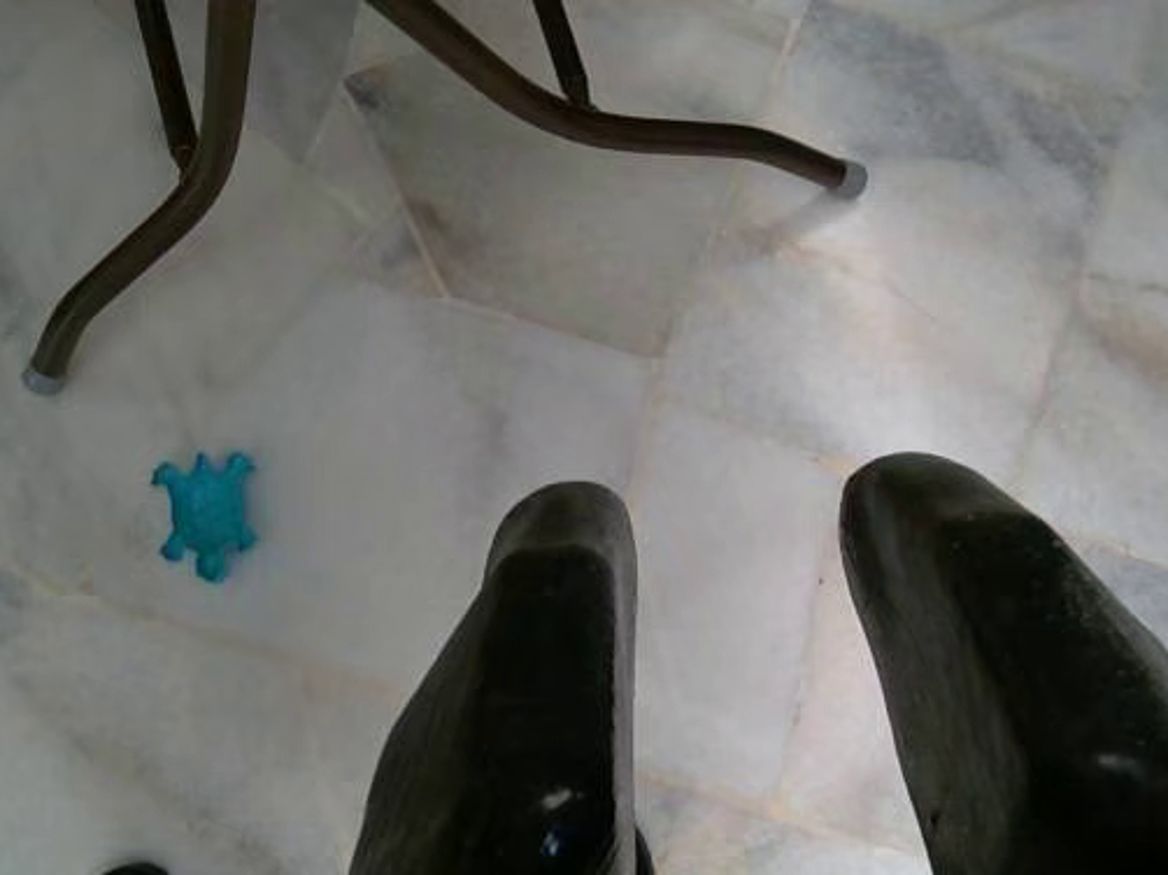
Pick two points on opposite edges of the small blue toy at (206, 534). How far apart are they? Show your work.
True size ≈ 9.0 cm
Edge pixels: (201, 454), (209, 580)
Size in the image = √((209 - 201)² + (580 - 454)²) = 126 px
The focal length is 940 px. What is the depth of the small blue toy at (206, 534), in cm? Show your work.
Distance = focal length · true size / size in the image = 940 · 9.0 / 126 = 67.1 cm
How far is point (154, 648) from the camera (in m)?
0.662
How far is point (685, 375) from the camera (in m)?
0.695
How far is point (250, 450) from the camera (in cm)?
68.7
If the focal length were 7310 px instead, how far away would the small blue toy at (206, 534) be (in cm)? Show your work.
Distance = focal length · true size / size in the image = 7310 · 9.0 / 126 = 522.1 cm
